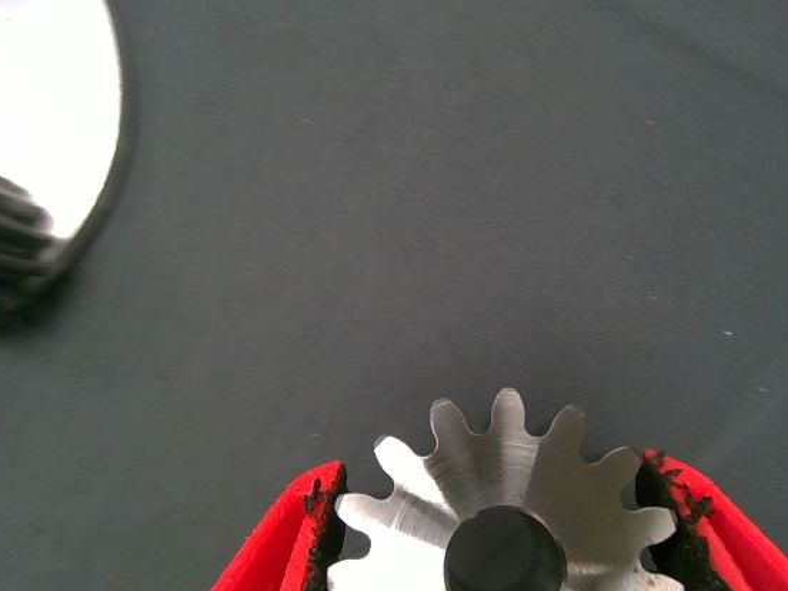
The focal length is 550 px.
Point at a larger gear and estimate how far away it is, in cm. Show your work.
Position in the image: (503, 573)
Edges: (369, 536), (667, 536)
Size in the image = 667 − 369 = 298 px
Real size ≈ 4.1 cm
Depth = focal length × real size ÷ size in the image = 550 × 4.1 ÷ 298 = 7.6 cm
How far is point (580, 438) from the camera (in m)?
0.079
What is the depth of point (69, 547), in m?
0.155
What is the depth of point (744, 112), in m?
0.168
